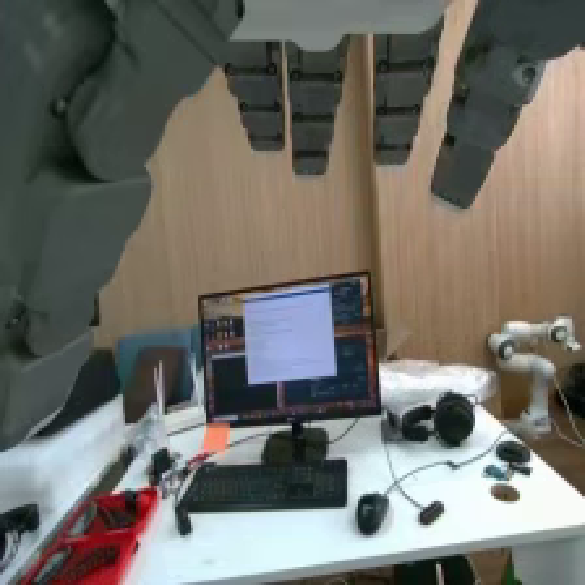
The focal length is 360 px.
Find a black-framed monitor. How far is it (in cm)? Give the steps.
Location: (291, 351)
Edge pixels: (203, 368), (375, 355)
Span in pixels = √((375 − 203)² + (368 − 355)²) = 172 px
Real span ≈ 53.0 cm
Distance from the camera = focal length × real span / span in pixels = 360 × 53.0 / 172 = 110.9 cm
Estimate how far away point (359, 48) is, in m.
2.684
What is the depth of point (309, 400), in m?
1.076
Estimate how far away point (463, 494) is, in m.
0.832
